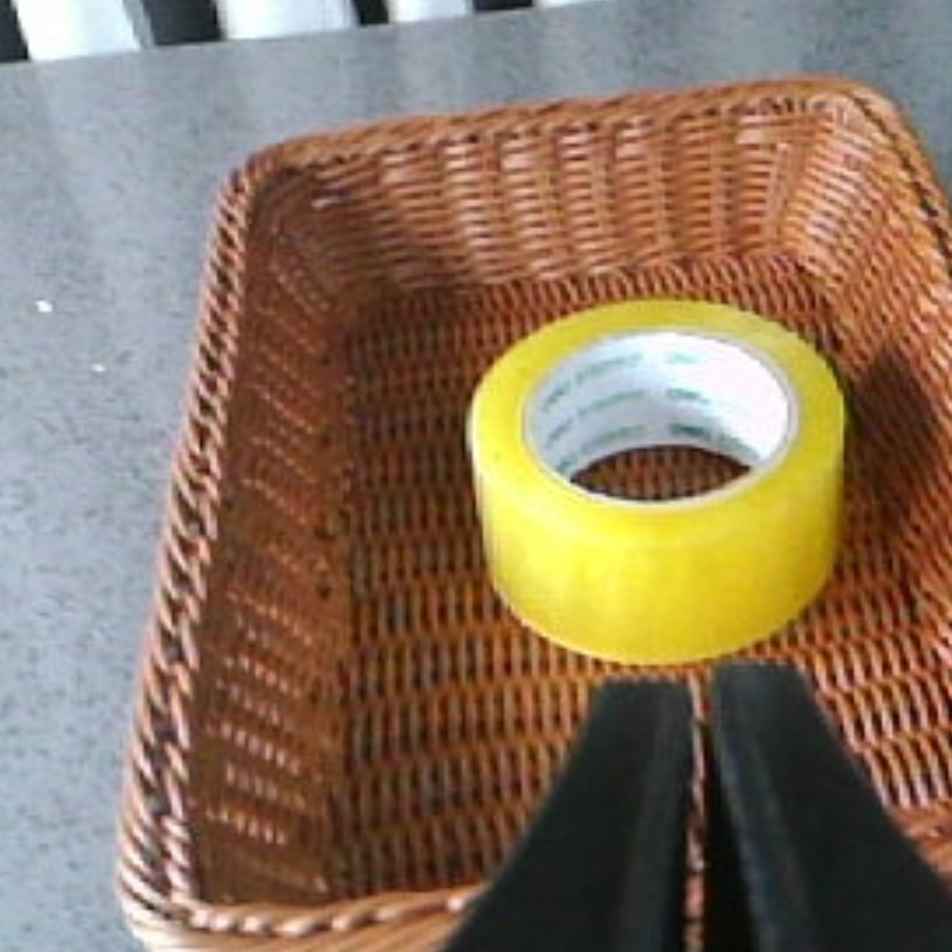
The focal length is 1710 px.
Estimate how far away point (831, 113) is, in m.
0.626
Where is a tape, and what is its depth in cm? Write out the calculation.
Location: (617, 579)
Edge pixels: (477, 483), (841, 483)
Span in the image = 841 - 477 = 364 px
Physical span: about 10.3 cm
Distance from the camera = focal length * physical span / span in the image = 1710 * 10.3 / 364 = 48.4 cm
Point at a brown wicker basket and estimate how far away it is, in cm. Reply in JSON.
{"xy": [355, 729], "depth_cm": 48.2}
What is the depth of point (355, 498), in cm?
55.3
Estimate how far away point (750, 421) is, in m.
0.532
